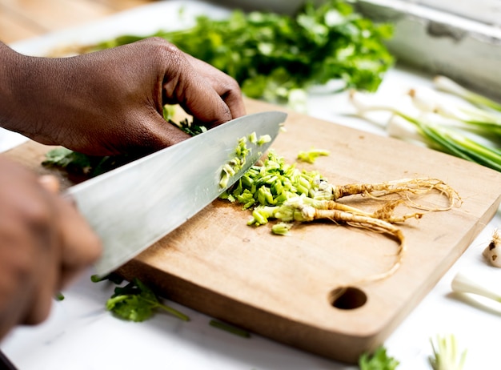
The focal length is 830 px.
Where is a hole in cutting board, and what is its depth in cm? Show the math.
Pixel: (347, 298)
Endpoints: (329, 298), (366, 298)
Apparent size = 366 - 329 = 37 px
Real size ≈ 2.6 cm
Distance from the camera = focal length · real size / apparent size = 830 · 2.6 / 37 = 58.3 cm
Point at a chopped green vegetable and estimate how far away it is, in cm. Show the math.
Pixel: (138, 303)
Endpoints: (110, 298), (189, 318)
Apparent size = √((189 - 110)² + (318 - 298)²) = 81 px
Real size ≈ 5.7 cm
Distance from the camera = focal length · real size / apparent size = 830 · 5.7 / 81 = 58.4 cm
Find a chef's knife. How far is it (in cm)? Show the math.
Pixel: (166, 187)
Endpoints: (95, 231), (284, 113)
Apparent size = √((284 - 95)² + (231 - 113)²) = 223 px
Real size ≈ 15.5 cm
Distance from the camera = focal length · real size / apparent size = 830 · 15.5 / 223 = 57.7 cm
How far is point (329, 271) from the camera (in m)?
0.571
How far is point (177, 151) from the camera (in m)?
0.593
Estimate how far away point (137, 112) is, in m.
0.638
